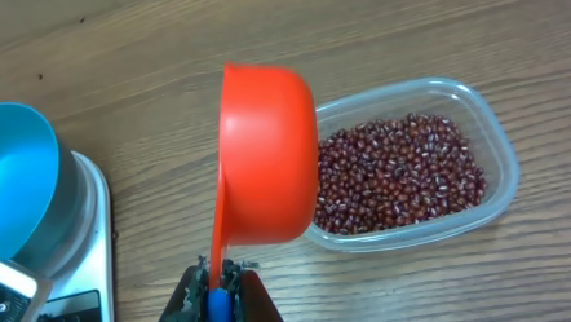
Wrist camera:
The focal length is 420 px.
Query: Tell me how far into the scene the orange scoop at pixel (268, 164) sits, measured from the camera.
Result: 9.2 cm from the camera.
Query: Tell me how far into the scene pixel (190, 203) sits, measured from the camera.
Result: 40.7 cm from the camera.
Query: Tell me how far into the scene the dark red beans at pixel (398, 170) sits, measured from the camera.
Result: 34.0 cm from the camera.
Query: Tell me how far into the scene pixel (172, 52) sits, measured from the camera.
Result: 48.9 cm from the camera.
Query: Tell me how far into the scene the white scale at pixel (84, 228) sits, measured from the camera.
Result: 37.3 cm from the camera.
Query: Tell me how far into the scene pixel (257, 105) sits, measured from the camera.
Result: 9.5 cm from the camera.
